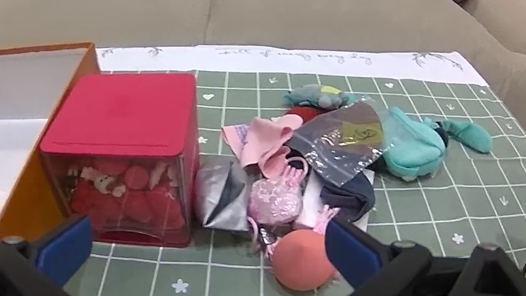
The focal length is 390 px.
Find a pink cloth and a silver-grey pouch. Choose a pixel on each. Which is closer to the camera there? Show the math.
Pink cloth: pixel (266, 137), depth ≈ 43.6 cm
Silver-grey pouch: pixel (221, 194), depth ≈ 35.0 cm
Depths: 35.0 < 43.6
Answer: silver-grey pouch
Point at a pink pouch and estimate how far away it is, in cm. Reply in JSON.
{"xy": [275, 199], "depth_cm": 34.9}
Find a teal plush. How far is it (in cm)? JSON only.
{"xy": [414, 150], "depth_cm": 40.2}
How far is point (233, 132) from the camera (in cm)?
48.2
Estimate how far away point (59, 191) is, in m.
0.32
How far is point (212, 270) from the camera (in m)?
0.34
